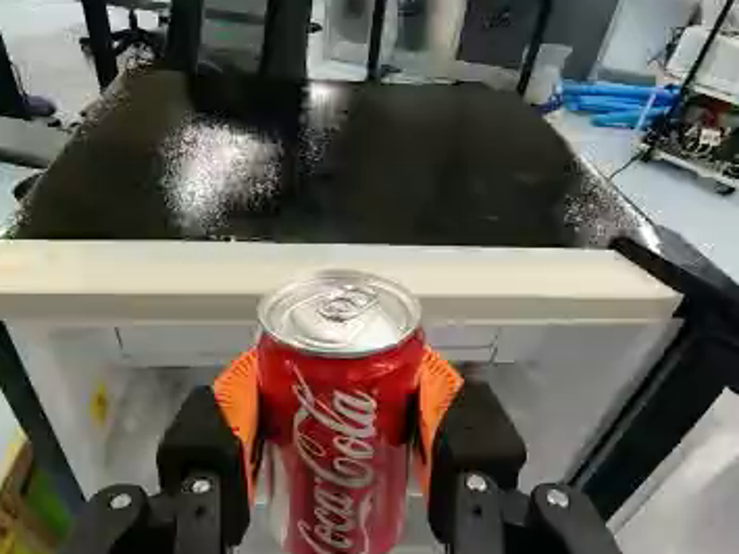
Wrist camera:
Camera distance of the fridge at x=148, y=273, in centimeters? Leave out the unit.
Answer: 28.0
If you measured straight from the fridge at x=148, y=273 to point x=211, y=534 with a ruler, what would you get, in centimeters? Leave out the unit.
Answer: 20.3
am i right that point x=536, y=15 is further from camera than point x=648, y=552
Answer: Yes
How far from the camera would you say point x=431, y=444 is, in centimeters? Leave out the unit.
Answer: 14.3
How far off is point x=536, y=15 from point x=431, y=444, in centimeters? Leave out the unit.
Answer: 323.4
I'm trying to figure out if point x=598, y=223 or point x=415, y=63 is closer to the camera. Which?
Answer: point x=598, y=223
